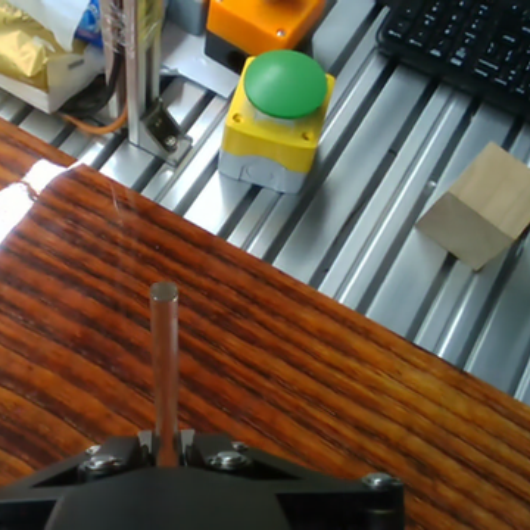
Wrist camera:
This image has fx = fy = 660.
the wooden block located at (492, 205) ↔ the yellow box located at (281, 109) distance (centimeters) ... 16.6
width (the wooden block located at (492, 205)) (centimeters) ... 5.9
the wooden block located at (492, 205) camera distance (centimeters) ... 47.8
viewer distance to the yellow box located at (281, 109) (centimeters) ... 47.1
